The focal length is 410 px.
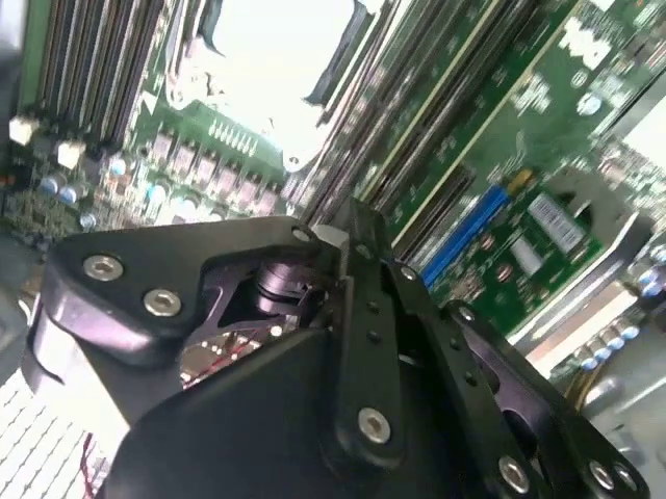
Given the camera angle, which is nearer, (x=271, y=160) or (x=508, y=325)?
(x=508, y=325)

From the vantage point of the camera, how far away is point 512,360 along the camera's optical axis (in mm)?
107

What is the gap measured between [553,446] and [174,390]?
0.257ft

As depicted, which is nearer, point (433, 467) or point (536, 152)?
point (433, 467)

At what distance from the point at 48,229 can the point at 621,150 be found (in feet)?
0.912

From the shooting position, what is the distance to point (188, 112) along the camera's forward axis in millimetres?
177

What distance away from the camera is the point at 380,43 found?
15.6 cm

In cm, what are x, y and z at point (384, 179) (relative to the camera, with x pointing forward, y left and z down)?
(18.7, -2.4, -3.1)

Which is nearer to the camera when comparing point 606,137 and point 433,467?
point 433,467

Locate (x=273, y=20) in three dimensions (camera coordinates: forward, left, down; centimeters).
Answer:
(15.1, 2.1, -8.4)

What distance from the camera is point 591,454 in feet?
0.273

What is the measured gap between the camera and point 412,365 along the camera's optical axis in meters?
0.093

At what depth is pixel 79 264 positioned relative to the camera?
7.0 cm

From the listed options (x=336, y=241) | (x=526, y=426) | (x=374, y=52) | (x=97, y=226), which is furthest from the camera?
(x=97, y=226)

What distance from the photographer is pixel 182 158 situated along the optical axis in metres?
0.188

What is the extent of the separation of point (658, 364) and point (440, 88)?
181 mm

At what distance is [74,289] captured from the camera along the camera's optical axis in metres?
0.065

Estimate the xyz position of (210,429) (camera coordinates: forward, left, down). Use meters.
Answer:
(0.058, 0.017, 0.026)

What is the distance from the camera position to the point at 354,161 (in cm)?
18.3

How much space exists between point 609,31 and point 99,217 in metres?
0.238

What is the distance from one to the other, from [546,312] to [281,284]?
0.289 ft

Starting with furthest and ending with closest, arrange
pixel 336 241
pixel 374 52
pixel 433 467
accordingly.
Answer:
pixel 374 52
pixel 336 241
pixel 433 467

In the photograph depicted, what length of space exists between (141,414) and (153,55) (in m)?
0.152
